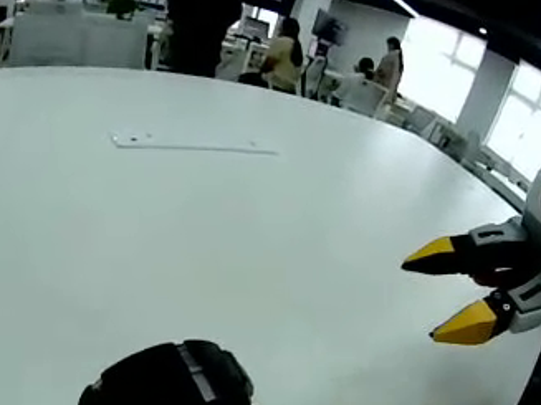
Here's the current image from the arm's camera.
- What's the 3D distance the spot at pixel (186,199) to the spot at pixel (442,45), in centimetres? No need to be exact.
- about 626 centimetres
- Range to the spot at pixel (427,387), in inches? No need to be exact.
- about 11 inches
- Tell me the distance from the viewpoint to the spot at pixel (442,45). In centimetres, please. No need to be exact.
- about 508 centimetres
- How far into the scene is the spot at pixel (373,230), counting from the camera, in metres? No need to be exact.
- about 0.52 metres
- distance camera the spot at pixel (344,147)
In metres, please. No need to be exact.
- about 0.90 metres
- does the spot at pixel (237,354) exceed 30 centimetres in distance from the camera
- no
